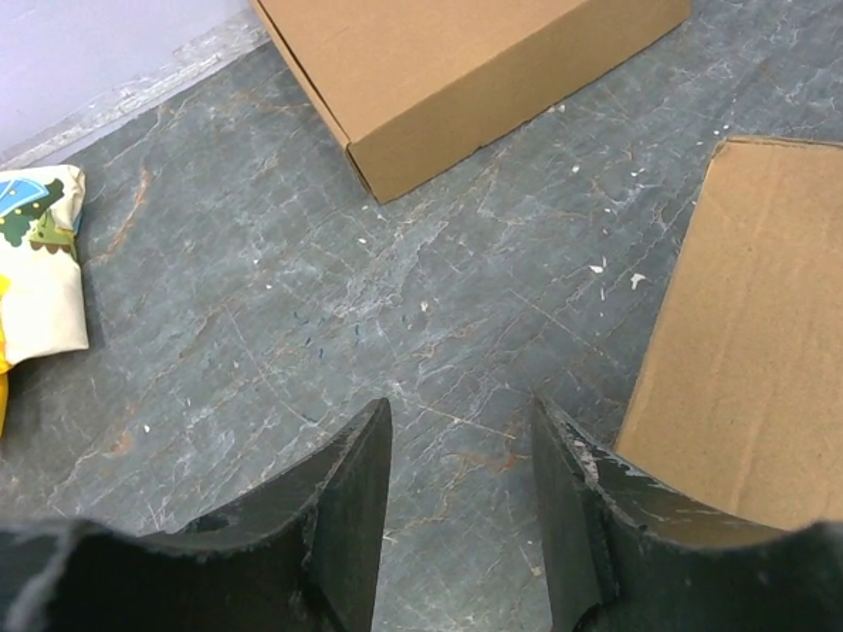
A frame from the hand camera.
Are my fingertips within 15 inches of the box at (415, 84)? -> yes
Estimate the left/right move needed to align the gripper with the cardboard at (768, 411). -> 3.0 inches to the right
